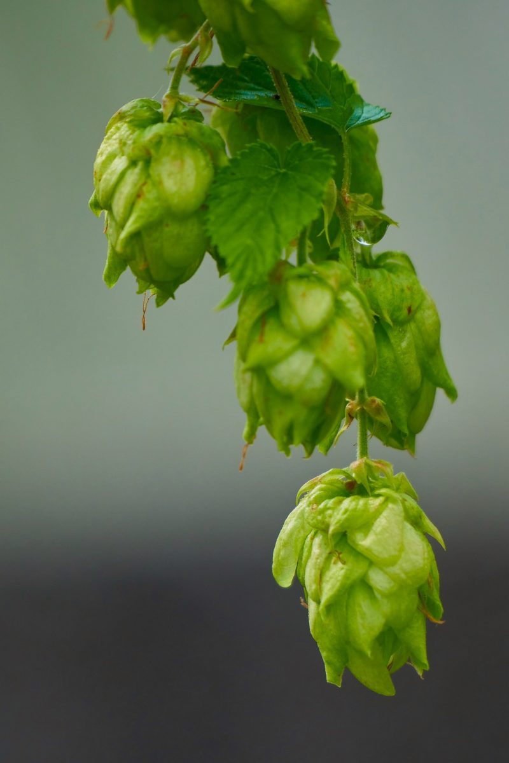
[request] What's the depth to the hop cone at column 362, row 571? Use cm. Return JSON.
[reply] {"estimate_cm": 23.7}
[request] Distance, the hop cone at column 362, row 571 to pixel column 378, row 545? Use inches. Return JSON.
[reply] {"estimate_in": 0.2}
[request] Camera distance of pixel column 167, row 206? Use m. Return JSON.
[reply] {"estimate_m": 0.212}
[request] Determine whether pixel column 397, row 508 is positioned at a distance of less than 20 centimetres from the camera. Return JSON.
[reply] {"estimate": false}
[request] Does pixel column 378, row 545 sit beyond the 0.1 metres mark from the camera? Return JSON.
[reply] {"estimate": true}
